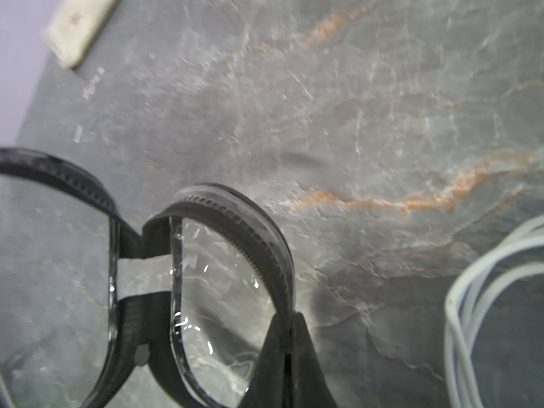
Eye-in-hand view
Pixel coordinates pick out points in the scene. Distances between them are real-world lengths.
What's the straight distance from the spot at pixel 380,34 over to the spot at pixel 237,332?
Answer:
6.8 inches.
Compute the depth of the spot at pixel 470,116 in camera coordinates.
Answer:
3.8 inches.
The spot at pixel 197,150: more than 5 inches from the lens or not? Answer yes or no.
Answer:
Yes.
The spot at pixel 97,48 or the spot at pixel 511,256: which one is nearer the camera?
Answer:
The spot at pixel 511,256.
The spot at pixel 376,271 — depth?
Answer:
4.1 inches.
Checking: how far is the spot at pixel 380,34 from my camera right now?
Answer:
4.7 inches.
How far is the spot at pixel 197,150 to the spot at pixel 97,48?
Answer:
8.7 inches.
